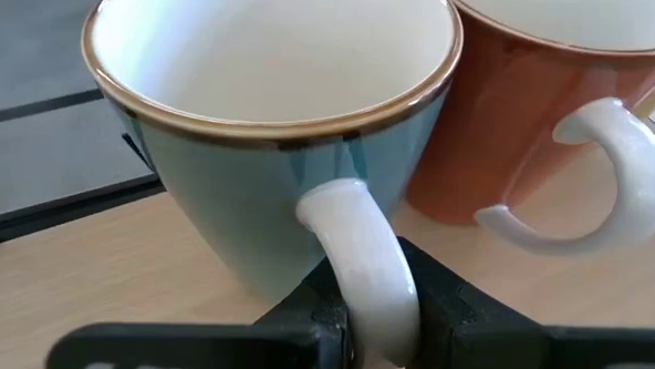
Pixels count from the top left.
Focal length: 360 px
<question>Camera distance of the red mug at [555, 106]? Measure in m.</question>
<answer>0.107 m</answer>
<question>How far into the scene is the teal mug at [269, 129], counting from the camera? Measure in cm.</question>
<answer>7.3 cm</answer>
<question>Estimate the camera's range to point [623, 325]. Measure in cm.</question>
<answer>17.5 cm</answer>
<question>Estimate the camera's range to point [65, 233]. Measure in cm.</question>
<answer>19.4 cm</answer>
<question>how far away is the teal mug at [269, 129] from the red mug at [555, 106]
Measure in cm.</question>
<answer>9.0 cm</answer>
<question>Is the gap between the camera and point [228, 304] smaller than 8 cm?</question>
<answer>No</answer>
